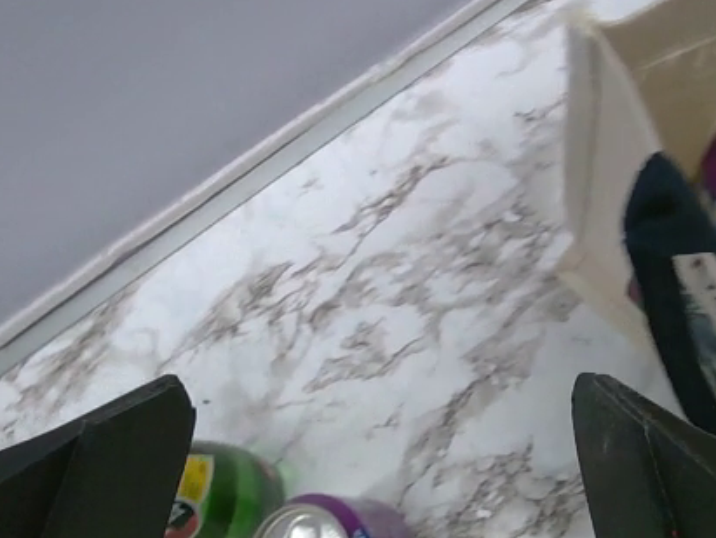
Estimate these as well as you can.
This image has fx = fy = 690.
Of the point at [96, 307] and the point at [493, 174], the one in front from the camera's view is the point at [493, 174].
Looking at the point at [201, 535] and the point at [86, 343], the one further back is the point at [86, 343].
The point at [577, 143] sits 291 millimeters from the camera.
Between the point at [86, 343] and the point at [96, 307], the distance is 31 millimeters.
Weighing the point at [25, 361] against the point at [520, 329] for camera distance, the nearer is the point at [520, 329].
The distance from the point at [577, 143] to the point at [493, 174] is 213 millimeters.
